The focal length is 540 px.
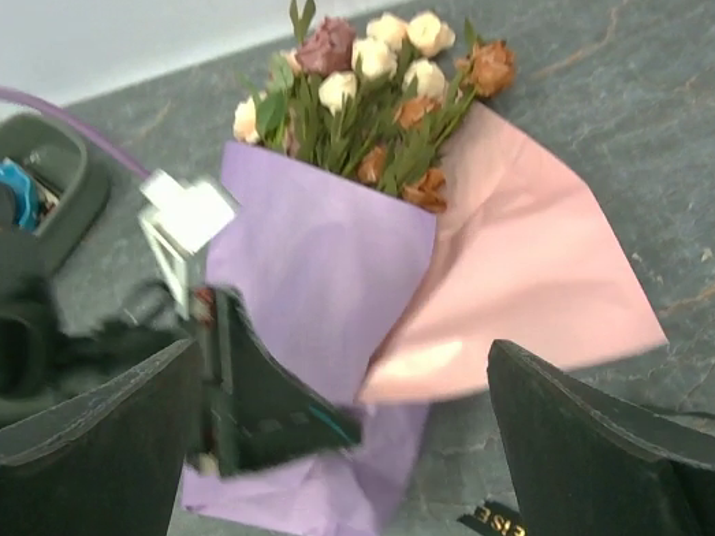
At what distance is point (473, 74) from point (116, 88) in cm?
58.1

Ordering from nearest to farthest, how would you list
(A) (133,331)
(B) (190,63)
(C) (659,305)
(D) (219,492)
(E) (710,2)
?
(A) (133,331), (C) (659,305), (D) (219,492), (E) (710,2), (B) (190,63)

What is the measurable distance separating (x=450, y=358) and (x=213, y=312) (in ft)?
0.664

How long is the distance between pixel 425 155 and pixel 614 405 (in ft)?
1.366

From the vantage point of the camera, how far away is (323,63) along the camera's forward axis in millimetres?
529

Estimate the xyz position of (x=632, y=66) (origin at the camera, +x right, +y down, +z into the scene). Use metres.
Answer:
(0.257, -0.189, 0.503)

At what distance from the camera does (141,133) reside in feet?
2.401

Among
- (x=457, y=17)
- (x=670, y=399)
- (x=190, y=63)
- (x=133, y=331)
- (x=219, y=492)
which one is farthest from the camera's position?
(x=190, y=63)

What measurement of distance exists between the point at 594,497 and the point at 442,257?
1.290 ft

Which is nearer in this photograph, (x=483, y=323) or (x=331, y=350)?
(x=483, y=323)

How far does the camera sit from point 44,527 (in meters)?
0.072

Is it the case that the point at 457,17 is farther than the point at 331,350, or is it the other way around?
the point at 457,17

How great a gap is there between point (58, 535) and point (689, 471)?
0.281 ft

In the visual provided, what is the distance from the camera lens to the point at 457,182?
506mm

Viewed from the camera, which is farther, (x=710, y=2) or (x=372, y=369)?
(x=710, y=2)

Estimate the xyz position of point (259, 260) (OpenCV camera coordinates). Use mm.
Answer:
(-85, -6, 460)

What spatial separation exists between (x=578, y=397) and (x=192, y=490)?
17.57 inches

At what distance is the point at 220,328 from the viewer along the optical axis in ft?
0.907

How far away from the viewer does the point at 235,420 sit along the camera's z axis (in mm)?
275

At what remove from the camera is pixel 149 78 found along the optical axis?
78.4 centimetres

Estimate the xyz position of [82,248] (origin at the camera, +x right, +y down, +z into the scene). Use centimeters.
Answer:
(-34.8, -2.5, 66.9)

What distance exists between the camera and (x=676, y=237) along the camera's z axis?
42.1 centimetres

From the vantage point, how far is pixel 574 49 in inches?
21.05
